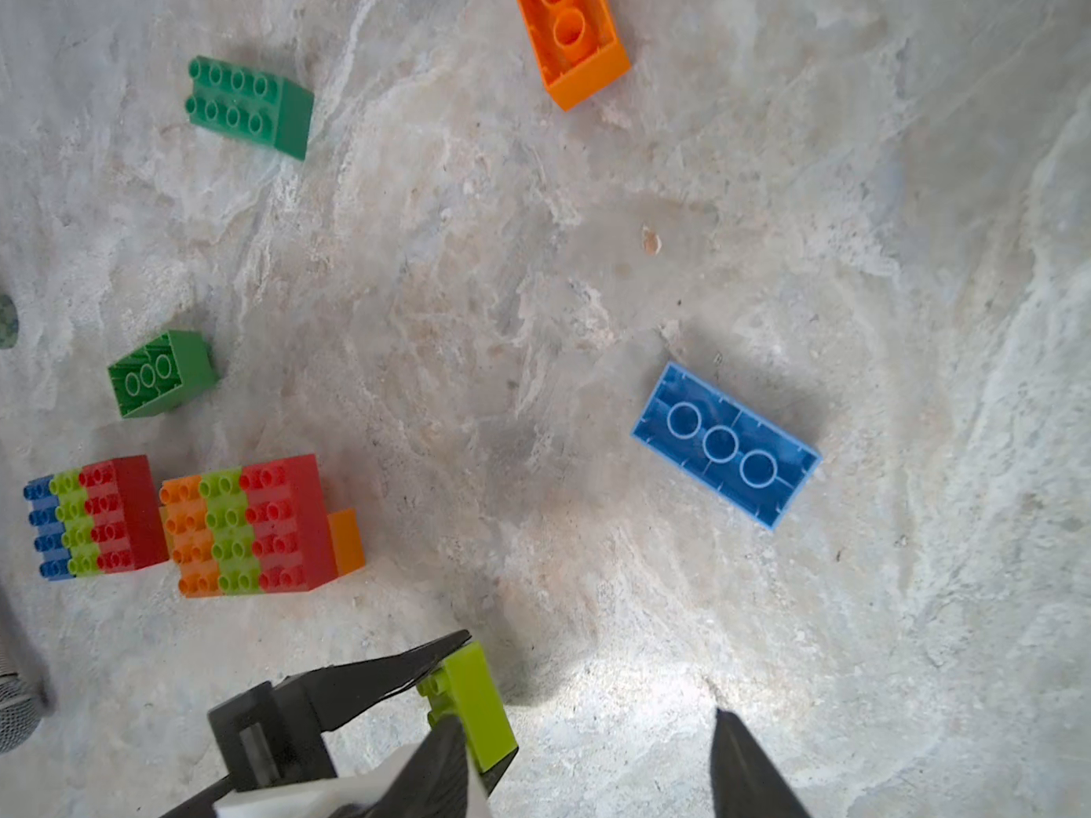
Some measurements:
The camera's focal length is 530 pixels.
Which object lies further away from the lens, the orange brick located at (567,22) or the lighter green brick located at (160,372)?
The lighter green brick.
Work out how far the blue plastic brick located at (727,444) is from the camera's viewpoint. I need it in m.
0.205 metres.
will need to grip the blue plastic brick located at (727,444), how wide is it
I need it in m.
0.032 metres.
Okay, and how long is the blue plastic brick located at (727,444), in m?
0.065 metres.
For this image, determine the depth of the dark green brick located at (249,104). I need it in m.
0.279 metres.
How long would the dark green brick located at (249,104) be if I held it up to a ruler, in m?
0.071 metres.
